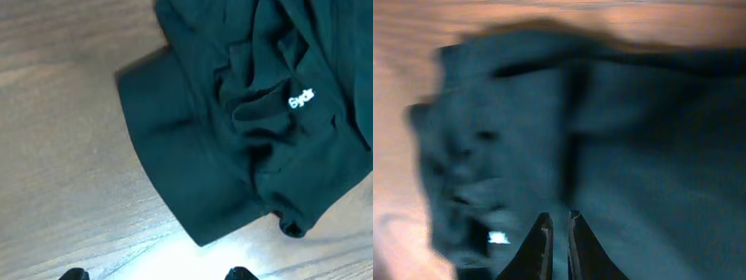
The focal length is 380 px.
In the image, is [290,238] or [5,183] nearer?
[5,183]

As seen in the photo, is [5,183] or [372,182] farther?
[372,182]

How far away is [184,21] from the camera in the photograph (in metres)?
0.358

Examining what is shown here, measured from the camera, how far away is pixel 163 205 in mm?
345

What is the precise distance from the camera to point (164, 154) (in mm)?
343

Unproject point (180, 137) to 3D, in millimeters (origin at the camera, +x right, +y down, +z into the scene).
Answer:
(-6, -2, 344)

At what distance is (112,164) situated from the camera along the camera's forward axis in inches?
13.51

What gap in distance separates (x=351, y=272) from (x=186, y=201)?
173 millimetres

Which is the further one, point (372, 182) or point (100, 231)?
point (372, 182)

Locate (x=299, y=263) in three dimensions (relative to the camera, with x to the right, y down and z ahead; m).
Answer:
(0.106, 0.116, 0.357)

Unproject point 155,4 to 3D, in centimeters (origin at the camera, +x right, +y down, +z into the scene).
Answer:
(-3.1, -13.1, 36.5)

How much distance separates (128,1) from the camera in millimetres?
362

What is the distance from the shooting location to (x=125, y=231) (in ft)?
1.109

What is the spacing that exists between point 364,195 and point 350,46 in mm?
141

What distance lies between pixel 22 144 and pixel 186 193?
0.157 meters

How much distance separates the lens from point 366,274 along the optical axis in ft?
1.196

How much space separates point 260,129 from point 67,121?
0.178m

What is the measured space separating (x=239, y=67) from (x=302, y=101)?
0.205 ft

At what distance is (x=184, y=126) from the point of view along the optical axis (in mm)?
347

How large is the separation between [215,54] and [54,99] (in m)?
0.156

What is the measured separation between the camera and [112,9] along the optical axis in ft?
1.179
